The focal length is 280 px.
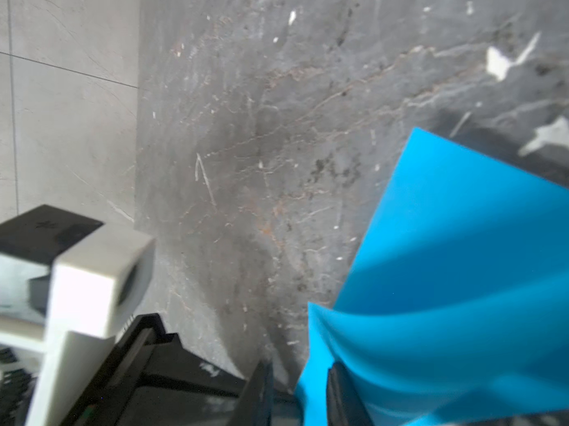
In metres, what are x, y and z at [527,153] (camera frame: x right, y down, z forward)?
(0.065, -0.015, 0.070)

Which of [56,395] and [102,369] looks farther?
[102,369]

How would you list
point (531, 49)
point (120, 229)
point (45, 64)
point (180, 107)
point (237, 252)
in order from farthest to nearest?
1. point (45, 64)
2. point (180, 107)
3. point (237, 252)
4. point (120, 229)
5. point (531, 49)

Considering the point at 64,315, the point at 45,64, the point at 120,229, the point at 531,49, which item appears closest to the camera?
the point at 531,49

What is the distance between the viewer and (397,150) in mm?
100

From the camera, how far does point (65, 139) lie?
551 mm

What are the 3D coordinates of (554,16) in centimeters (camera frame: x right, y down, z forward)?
(6.7, -4.6, 6.6)

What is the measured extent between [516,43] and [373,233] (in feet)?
0.221

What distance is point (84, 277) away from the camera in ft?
0.307

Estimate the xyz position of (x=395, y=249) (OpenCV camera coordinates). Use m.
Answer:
(0.040, 0.012, 0.097)

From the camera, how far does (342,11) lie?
0.121 metres

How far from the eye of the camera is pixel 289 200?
6.04 inches

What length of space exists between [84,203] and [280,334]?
59.4 centimetres

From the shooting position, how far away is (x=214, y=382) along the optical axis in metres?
0.141

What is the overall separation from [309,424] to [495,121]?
146 millimetres

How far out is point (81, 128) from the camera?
22.07 inches

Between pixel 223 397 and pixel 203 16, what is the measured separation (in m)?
0.282

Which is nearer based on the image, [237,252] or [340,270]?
[340,270]

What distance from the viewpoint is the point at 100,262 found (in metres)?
0.099

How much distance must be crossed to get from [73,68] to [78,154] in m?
0.148

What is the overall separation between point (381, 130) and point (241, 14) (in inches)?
5.93

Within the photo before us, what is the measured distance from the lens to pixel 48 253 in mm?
94

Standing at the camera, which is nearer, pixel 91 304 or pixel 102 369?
pixel 91 304
